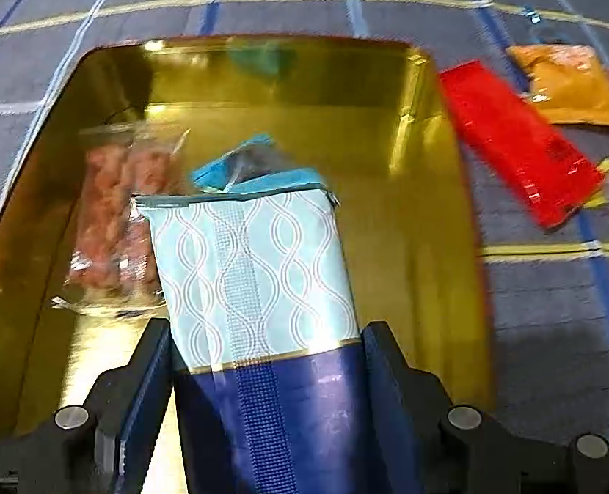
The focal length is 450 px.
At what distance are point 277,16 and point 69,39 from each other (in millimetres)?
159

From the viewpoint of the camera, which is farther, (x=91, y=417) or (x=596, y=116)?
(x=596, y=116)

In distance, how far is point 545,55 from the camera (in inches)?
9.11

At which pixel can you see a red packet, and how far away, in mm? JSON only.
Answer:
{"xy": [519, 144], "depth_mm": 212}

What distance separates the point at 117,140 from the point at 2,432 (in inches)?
5.55

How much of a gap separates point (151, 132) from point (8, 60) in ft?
0.639

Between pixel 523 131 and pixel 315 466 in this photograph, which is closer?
pixel 315 466

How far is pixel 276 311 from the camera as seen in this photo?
0.108m

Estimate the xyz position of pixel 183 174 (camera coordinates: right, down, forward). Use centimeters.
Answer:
(-5.8, -3.5, 21.1)

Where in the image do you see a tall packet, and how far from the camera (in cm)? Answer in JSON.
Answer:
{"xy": [266, 327], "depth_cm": 10.7}

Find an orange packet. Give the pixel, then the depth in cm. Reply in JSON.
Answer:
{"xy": [567, 85], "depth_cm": 22.6}

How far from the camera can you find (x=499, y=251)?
0.645 ft

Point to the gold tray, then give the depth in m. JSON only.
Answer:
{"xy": [420, 129], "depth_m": 0.208}

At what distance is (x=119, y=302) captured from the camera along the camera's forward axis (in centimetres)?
16.9

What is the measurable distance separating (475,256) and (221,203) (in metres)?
0.083

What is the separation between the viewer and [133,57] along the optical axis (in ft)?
0.661

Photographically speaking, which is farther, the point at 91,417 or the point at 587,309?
the point at 587,309

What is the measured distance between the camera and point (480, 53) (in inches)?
10.57

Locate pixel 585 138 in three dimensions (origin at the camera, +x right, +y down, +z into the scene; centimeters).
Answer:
(17.5, -6.3, 23.4)

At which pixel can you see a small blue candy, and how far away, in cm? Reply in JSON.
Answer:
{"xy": [233, 166], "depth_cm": 19.1}

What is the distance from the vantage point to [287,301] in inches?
4.29

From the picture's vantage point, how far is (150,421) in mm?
86
